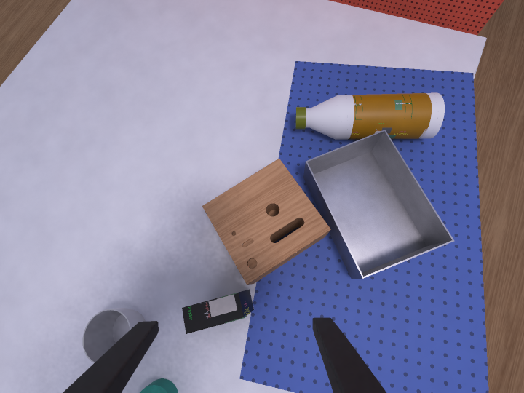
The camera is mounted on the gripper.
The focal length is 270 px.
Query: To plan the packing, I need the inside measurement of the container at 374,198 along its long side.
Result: 14.4cm.
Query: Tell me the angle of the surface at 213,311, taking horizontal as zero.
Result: 0°.
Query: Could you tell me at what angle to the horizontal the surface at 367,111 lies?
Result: 20°.
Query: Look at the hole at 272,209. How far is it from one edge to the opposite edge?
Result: 1.6cm.
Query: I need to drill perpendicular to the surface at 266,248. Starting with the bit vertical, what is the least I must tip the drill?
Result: 0°.
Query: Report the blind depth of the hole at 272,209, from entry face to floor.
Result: 3.1cm.
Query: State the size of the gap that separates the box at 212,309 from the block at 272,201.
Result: 0.9cm.
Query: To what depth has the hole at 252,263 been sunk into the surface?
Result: 0.5cm.
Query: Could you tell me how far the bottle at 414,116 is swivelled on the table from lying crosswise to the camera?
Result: 3°.
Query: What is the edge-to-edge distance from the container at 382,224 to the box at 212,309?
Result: 12.4cm.
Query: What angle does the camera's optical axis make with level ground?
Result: 72°.
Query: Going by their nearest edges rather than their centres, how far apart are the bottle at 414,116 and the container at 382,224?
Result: 0.6cm.
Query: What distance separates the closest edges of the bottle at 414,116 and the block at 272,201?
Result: 6.4cm.
